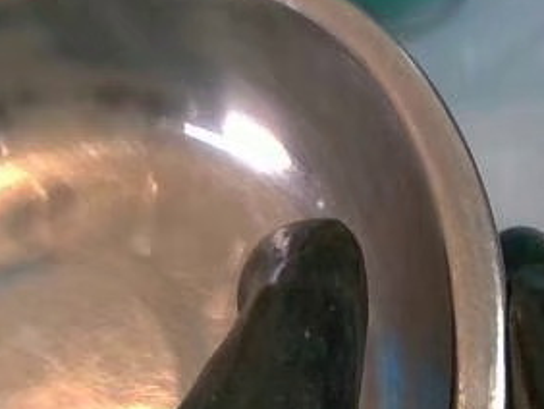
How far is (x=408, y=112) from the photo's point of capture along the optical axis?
4.08 inches

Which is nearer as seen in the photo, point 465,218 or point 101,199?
point 465,218

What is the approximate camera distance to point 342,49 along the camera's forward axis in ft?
0.391

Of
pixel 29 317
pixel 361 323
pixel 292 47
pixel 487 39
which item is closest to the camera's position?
pixel 361 323

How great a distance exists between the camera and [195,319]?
0.144 meters

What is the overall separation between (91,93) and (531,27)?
0.129m

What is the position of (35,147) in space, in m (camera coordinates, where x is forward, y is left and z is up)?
(0.171, 0.050, 0.012)

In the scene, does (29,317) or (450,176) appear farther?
(29,317)

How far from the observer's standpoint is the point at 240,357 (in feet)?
0.235

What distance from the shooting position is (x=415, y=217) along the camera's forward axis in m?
0.102

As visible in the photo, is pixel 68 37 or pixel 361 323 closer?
pixel 361 323

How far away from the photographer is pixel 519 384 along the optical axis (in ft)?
0.232

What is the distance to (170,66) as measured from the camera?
0.156m

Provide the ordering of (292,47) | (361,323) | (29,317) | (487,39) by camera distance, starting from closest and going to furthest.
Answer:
(361,323)
(292,47)
(29,317)
(487,39)

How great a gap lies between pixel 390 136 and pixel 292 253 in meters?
0.031

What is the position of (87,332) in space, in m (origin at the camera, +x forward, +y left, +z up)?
(0.149, 0.034, -0.024)

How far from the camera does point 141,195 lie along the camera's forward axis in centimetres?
16.3

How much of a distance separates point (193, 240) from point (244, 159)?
1.9 cm

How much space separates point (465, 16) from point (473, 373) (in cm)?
18.2

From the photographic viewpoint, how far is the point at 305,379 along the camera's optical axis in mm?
69

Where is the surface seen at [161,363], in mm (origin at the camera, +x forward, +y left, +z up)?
(140, 19, -28)

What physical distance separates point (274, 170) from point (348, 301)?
71 millimetres

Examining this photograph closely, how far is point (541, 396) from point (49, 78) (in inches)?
5.05
